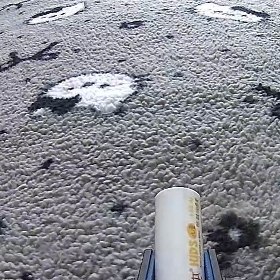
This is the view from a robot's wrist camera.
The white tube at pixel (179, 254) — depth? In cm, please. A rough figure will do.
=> 10 cm
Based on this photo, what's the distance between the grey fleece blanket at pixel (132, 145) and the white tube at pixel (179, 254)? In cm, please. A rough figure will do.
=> 10 cm
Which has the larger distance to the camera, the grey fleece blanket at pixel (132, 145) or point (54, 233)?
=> the grey fleece blanket at pixel (132, 145)
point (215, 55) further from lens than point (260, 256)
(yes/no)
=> yes
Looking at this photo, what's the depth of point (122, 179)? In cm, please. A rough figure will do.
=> 18 cm
